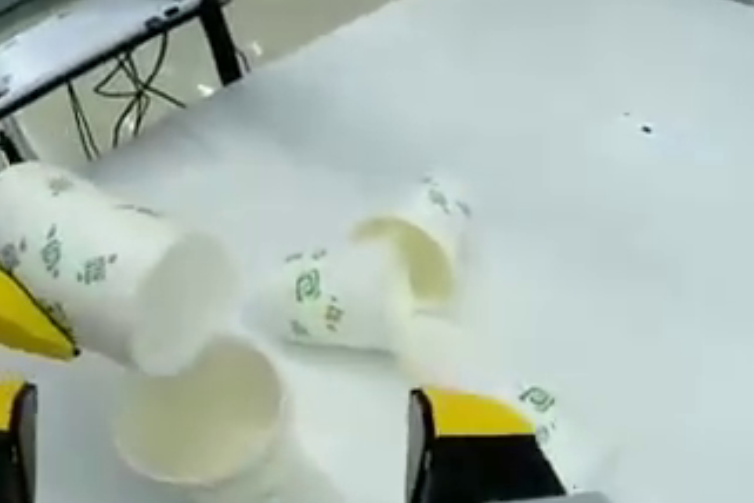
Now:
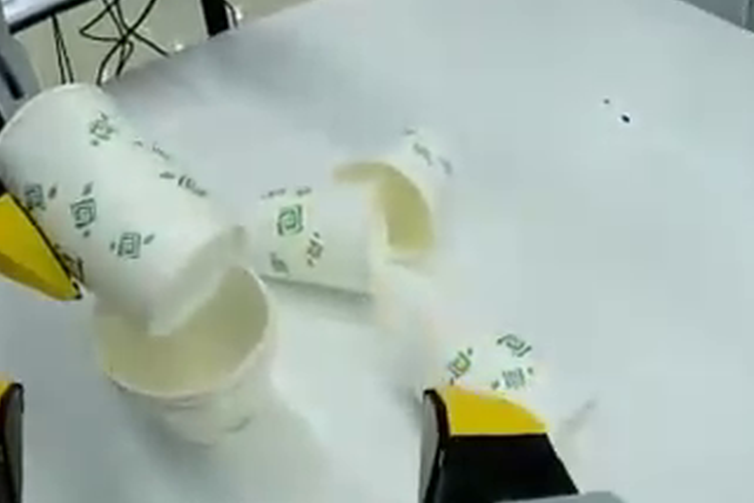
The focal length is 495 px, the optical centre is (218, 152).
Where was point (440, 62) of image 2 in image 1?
[453, 92]
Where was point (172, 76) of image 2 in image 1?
[185, 132]
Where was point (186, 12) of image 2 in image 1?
[198, 63]
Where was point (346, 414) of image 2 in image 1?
[374, 473]
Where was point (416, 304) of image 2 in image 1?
[442, 354]
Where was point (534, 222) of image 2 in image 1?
[558, 254]
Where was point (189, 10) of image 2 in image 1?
[200, 60]
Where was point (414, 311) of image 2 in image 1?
[440, 362]
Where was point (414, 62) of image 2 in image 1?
[427, 95]
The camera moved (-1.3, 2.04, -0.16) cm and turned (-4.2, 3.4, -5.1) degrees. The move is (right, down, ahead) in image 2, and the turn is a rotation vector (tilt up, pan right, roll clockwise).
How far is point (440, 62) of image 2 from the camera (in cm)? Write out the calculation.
Match in image 1: (453, 92)
Lens distortion: too large to triangulate
Depth ≈ 52.4 cm
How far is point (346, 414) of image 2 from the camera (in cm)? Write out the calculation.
Match in image 1: (374, 473)
Lens distortion: too large to triangulate
Depth ≈ 23.0 cm
